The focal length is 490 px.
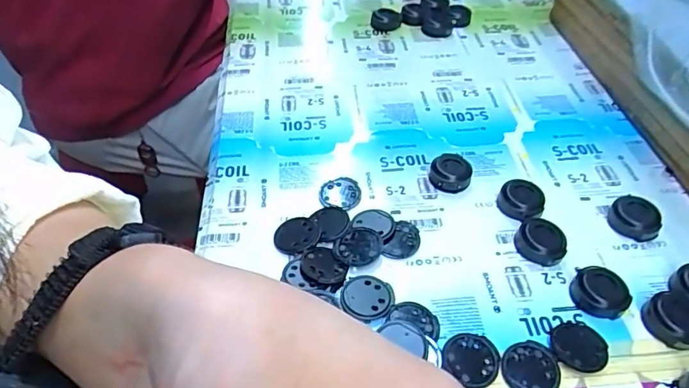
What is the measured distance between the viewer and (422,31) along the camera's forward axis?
0.508 metres

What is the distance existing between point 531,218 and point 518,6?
0.329 metres

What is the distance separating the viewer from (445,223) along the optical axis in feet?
1.101

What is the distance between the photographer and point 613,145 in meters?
0.389

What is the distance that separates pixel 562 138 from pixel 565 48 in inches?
5.79

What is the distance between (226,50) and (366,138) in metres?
0.194

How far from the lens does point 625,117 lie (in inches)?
16.25

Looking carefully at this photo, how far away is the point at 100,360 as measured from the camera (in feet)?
0.422

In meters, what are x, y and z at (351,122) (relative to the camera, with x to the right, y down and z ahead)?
(0.006, -0.060, 0.411)

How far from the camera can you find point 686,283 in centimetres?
29.0

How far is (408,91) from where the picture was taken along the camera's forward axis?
0.440 metres

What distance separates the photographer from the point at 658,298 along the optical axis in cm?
28.1

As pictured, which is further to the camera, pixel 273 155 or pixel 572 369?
pixel 273 155

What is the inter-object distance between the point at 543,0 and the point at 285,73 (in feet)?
1.040

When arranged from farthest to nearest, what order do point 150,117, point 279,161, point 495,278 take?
1. point 150,117
2. point 279,161
3. point 495,278

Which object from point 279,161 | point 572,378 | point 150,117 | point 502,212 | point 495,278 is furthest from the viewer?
point 150,117

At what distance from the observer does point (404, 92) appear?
43.9cm

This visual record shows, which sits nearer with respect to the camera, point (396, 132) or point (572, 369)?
point (572, 369)

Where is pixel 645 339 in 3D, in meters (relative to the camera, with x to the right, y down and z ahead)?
(0.168, 0.081, 0.274)

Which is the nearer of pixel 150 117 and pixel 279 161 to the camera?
pixel 279 161

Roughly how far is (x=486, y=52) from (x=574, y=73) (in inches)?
3.30

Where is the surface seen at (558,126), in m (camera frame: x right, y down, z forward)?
(0.176, -0.056, 0.405)

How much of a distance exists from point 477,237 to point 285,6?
14.42 inches
